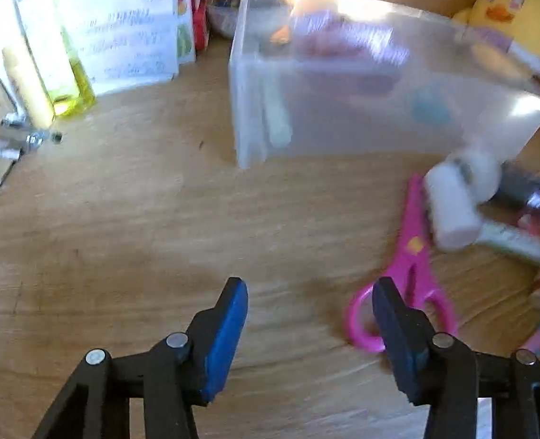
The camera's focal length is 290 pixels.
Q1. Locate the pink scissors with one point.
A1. (x=411, y=279)

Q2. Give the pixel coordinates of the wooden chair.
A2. no wooden chair in view

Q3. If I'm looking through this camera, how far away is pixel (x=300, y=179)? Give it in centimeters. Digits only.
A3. 18.4

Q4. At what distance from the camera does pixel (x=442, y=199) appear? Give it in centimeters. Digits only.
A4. 14.7

